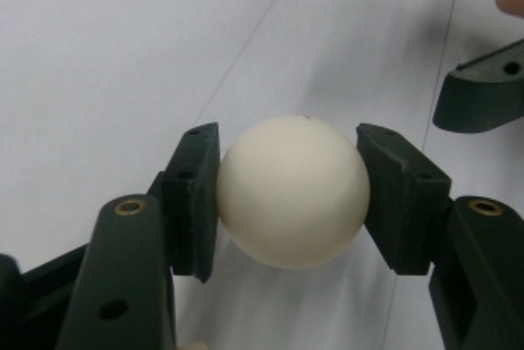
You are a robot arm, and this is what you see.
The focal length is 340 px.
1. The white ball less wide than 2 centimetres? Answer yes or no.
No.
